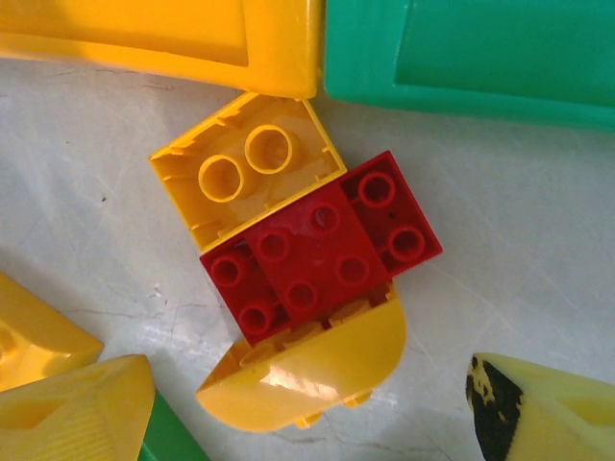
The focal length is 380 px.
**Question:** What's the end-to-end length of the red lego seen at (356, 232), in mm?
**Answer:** 61 millimetres

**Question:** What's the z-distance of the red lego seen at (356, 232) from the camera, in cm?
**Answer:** 10.4 centimetres

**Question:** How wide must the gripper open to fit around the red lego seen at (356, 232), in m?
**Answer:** 0.031 metres

